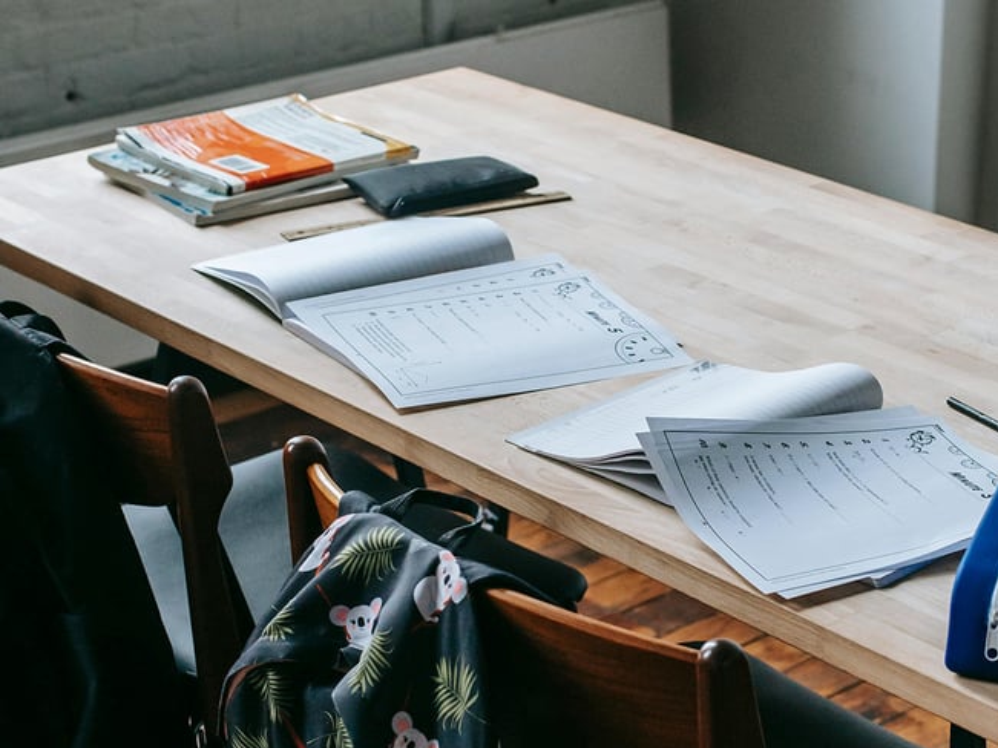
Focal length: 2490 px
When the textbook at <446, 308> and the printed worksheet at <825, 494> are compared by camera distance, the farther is the textbook.
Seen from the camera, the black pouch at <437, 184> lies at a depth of 7.2 ft.
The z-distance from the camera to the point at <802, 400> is 5.6 ft.
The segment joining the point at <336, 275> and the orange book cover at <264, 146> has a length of 1.3 ft.
